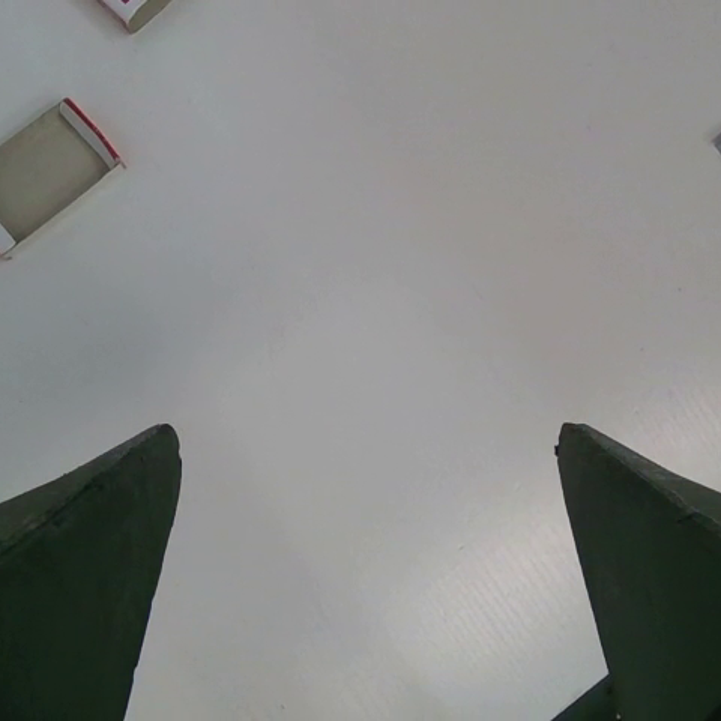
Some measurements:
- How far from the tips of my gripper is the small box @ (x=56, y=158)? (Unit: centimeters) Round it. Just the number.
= 23
